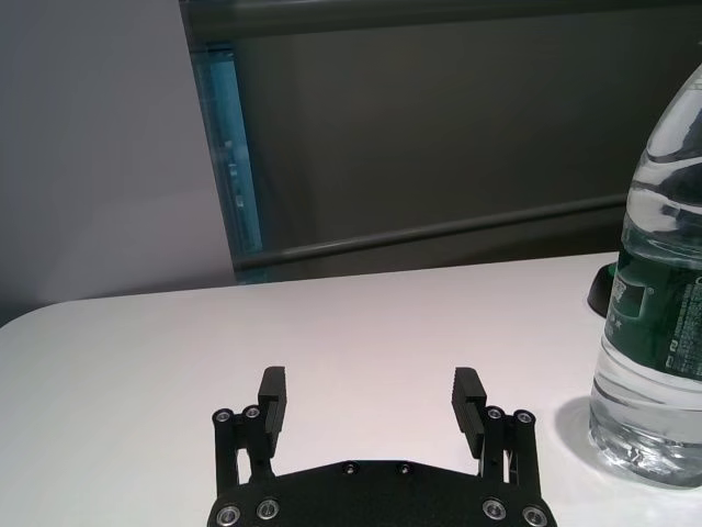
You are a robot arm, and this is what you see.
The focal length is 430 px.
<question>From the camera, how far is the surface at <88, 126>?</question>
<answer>~45.8 centimeters</answer>
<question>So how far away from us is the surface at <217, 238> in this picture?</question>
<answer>~54.5 centimeters</answer>
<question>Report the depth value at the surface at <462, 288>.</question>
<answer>~45.9 centimeters</answer>
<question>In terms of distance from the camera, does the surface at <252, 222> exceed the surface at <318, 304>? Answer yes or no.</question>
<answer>yes</answer>
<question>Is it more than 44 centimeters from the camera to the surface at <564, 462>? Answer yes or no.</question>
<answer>no</answer>
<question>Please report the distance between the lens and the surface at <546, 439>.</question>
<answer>~25.7 centimeters</answer>
